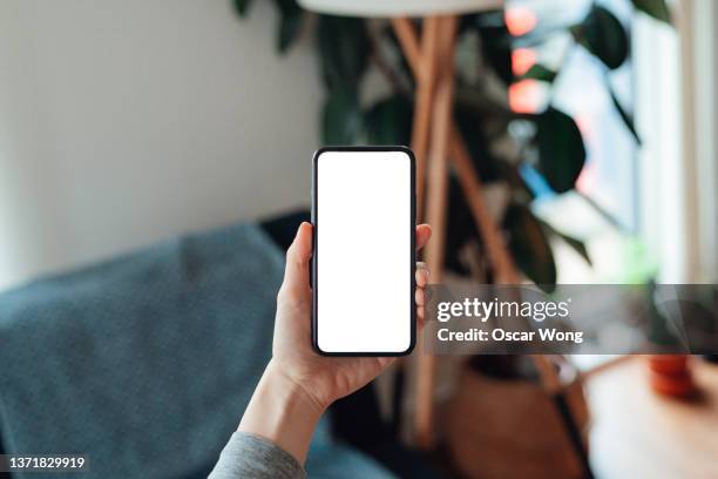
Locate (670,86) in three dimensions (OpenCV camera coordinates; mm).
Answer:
(850, -418, 1969)

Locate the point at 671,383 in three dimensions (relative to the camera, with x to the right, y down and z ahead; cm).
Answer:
(61, 28, 140)

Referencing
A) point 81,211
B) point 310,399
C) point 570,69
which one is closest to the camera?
point 310,399

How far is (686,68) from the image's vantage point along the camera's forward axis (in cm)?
191

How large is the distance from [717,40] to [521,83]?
3.21ft

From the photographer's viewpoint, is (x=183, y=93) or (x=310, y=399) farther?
(x=183, y=93)

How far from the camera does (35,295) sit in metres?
0.88

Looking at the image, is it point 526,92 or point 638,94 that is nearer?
point 526,92

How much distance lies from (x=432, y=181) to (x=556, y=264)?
0.23 metres

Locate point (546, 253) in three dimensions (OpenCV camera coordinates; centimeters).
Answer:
(30, 2, 114)

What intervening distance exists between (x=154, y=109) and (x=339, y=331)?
733mm

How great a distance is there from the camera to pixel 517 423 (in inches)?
51.4

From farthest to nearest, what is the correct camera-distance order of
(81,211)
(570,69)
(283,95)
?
(570,69), (283,95), (81,211)

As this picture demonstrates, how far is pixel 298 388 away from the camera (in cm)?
48

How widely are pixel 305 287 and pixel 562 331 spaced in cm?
29

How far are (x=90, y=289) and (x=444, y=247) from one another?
643 mm

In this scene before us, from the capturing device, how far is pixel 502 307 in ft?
2.07

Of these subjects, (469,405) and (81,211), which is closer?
(81,211)

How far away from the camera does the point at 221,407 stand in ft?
2.92

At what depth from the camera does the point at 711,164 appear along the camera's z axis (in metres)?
1.96

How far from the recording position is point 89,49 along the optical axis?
1.00m

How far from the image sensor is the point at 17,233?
3.17 ft

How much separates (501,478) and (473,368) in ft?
0.69
